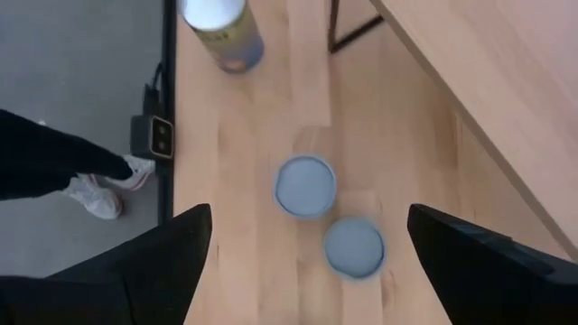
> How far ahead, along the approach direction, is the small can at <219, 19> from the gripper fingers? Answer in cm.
Roughly 21.0 centimeters ahead of the tips.
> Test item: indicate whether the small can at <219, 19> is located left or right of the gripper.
Should be left.
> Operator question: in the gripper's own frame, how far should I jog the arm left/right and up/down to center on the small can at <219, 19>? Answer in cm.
Move 7.5 centimeters to the left and 8.7 centimeters up.
